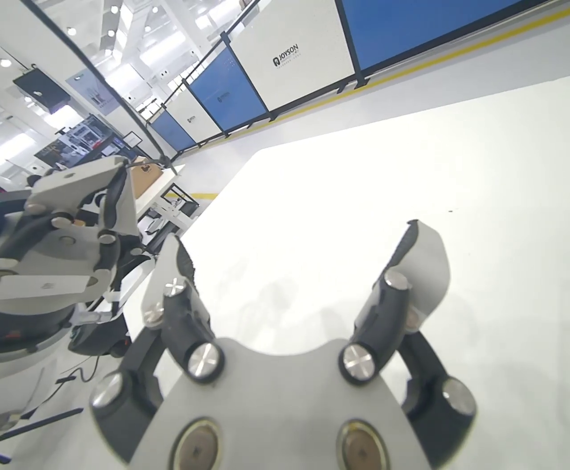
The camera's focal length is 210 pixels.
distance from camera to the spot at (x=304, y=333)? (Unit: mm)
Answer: Depth: 219 mm.
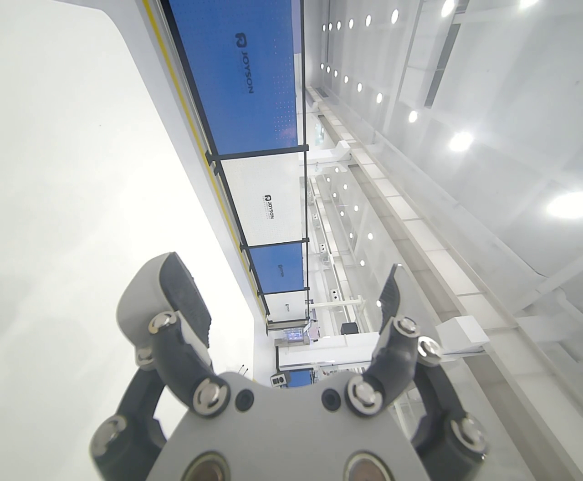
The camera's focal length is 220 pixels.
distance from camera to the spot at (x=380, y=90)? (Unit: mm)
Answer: Depth: 4041 mm.
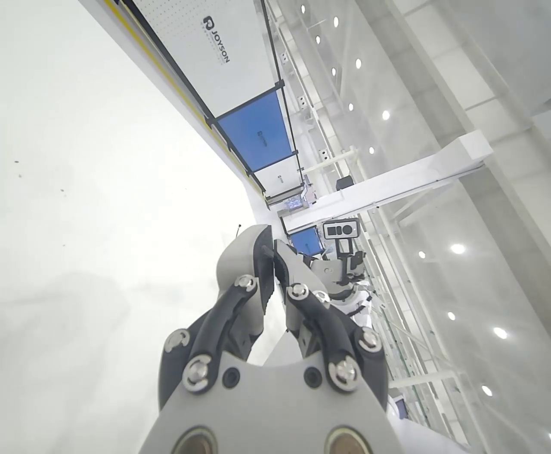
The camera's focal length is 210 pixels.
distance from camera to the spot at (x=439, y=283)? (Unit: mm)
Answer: Depth: 3717 mm.
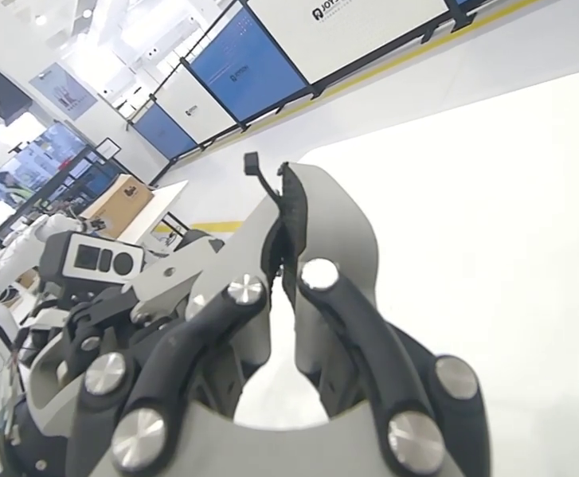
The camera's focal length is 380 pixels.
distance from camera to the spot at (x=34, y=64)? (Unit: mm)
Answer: Depth: 3873 mm.
